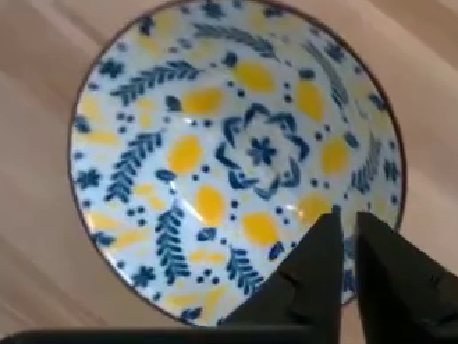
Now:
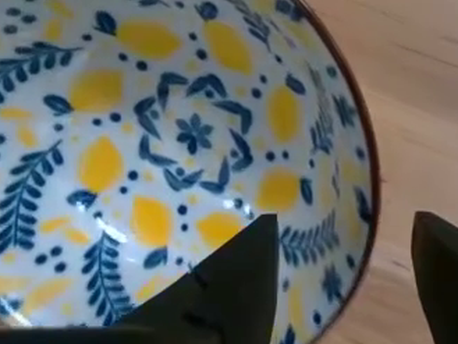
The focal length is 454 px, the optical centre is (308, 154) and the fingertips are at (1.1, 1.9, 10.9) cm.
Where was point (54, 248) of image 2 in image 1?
[140, 207]
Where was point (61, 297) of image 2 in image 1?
[139, 244]
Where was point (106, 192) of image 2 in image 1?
[183, 176]
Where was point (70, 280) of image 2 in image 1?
[146, 233]
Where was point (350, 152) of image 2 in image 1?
[385, 197]
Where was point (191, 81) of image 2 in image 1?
[272, 114]
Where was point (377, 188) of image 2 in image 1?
[399, 225]
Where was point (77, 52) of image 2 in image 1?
[202, 72]
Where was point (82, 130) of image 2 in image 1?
[181, 126]
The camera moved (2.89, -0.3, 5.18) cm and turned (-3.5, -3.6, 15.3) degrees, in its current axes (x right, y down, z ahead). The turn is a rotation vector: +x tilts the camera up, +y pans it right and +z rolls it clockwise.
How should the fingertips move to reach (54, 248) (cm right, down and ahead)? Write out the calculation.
Same point in image 1: (140, 207)
Lens distortion: small
Without the rotation = (140, 207) rotated by (3.5, 3.6, -15.3) degrees = (188, 216)
Shift in x = 188 - 54 = 134 px
Pixels from centre = 188 - 308 = -120 px
Depth = (focal length · move right - pixels from centre · move ahead) / shift = (454 · 2.89 - (-120) · 5.18) / 134 = (1312.06 - (-621.6)) / 134 = 1933.66 / 134 = 14.4 cm
Right of the camera = (x - centre x) · depth / focal length = (54 - 308) · 14.4 / 454 = -8.1 cm
Down from the camera = (y - centre y) · depth / focal length = (248 - 154) · 14.4 / 454 = 3.0 cm
From the fingertips = (right, down, depth) - fingertips = (-8.1, 3.0, 14.4) - (1.1, 1.9, 10.9) = (-9.2, 1.1, 3.5) cm
Between the fingers? no
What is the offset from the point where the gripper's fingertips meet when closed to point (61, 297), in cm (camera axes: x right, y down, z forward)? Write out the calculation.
Same point in image 1: (139, 244)
Lens distortion: small
Without the rotation = (139, 244) rotated by (3.5, 3.6, -15.3) degrees = (197, 251)
Shift in x = 197 - 61 = 136 px
Pixels from centre = 197 - 308 = -111 px
Depth = (focal length · move right - pixels from centre · move ahead) / shift = (454 · 2.89 - (-111) · 5.18) / 136 = (1312.06 - (-574.98)) / 136 = 1887.04 / 136 = 13.9 cm
Right of the camera = (x - centre x) · depth / focal length = (61 - 308) · 13.9 / 454 = -7.6 cm
Down from the camera = (y - centre y) · depth / focal length = (297 - 154) · 13.9 / 454 = 4.4 cm
From the fingertips = (right, down, depth) - fingertips = (-7.6, 4.4, 13.9) - (1.1, 1.9, 10.9) = (-8.7, 2.5, 3.0) cm
Between the fingers? no
